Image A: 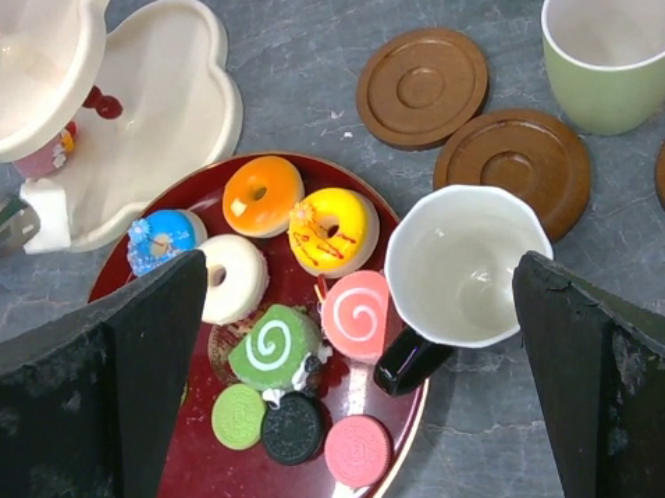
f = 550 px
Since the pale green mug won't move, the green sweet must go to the right in the image to meet it.
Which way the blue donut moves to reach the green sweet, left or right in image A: right.
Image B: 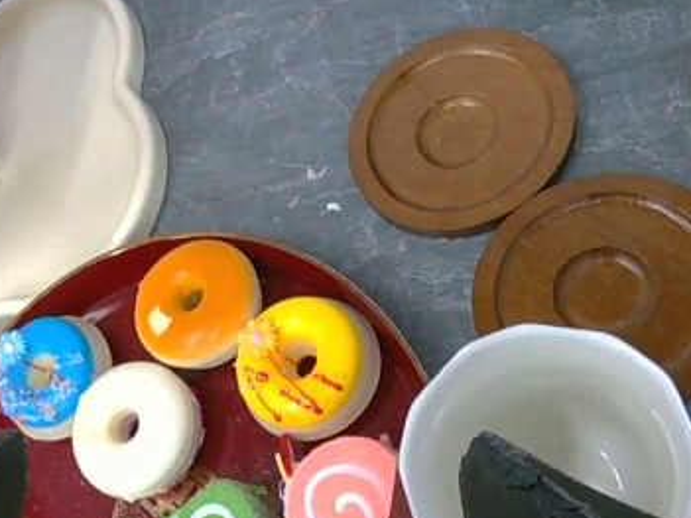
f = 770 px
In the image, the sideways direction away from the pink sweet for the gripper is left.
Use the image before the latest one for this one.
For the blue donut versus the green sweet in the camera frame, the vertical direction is up.
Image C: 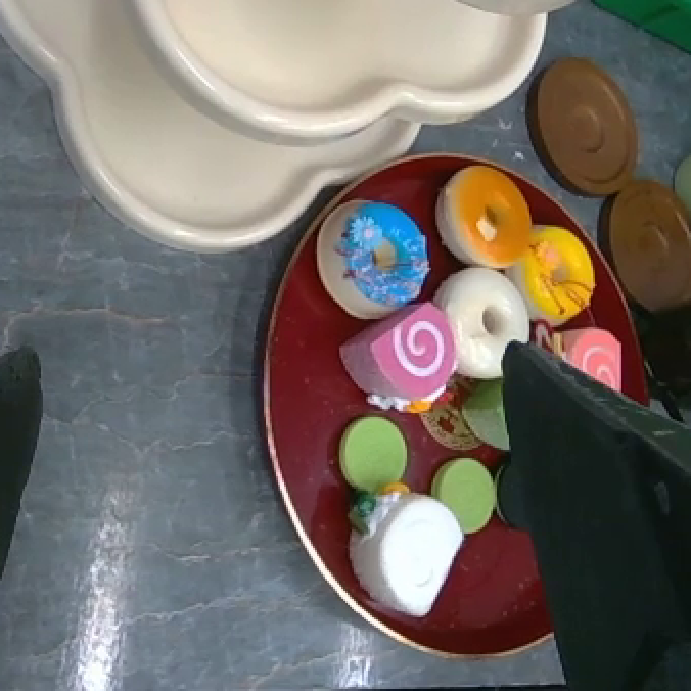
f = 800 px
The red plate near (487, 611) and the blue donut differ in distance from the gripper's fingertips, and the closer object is the blue donut.
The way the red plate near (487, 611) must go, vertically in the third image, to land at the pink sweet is up.
